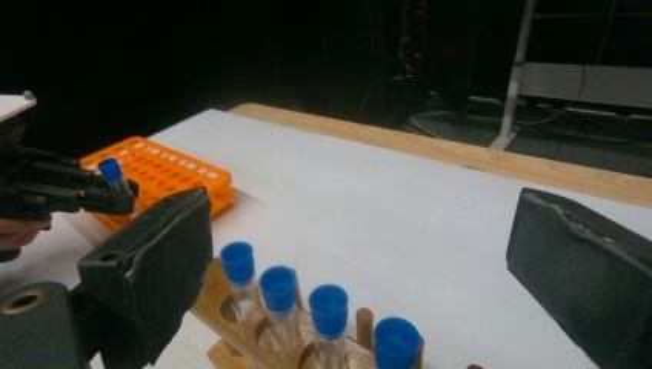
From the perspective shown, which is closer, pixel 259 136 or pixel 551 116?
pixel 259 136

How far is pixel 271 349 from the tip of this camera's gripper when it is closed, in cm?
9.5

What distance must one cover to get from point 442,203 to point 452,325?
15.2cm

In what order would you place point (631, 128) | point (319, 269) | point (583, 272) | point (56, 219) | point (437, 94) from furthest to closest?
point (437, 94) > point (631, 128) > point (56, 219) > point (319, 269) > point (583, 272)

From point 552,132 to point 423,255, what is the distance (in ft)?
5.713

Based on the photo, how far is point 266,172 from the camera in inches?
18.70

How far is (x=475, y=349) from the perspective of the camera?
0.771 feet

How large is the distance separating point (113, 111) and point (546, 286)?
51.85 inches

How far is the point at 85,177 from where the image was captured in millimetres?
319

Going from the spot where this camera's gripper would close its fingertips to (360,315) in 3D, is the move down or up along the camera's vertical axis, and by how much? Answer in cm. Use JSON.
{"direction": "down", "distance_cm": 6.5}

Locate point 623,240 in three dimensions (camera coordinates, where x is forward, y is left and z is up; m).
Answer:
(0.062, -0.056, -0.010)

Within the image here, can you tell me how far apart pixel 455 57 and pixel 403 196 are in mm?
1551

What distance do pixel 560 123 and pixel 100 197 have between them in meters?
2.048

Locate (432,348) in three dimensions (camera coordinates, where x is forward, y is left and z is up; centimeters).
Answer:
(24.0, -7.8, -11.8)

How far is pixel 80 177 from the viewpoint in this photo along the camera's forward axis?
318mm

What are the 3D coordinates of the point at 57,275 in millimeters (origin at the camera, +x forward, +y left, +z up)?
(348, 281, -95)

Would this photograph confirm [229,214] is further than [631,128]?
No

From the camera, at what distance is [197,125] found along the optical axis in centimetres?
65.8

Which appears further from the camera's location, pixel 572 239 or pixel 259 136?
pixel 259 136

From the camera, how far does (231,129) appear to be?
0.619 meters

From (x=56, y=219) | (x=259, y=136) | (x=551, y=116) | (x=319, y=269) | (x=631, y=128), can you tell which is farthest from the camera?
(x=551, y=116)

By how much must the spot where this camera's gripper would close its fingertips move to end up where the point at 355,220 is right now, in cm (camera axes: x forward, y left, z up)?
(25.4, -2.5, -3.1)

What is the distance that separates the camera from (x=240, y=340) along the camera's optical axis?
0.552ft

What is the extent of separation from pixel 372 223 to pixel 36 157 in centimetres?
33.2

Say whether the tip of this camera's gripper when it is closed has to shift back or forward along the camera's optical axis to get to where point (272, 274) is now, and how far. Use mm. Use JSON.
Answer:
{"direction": "forward", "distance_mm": 39}

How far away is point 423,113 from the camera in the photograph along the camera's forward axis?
2.065 meters

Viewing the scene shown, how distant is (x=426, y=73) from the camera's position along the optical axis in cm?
206.6
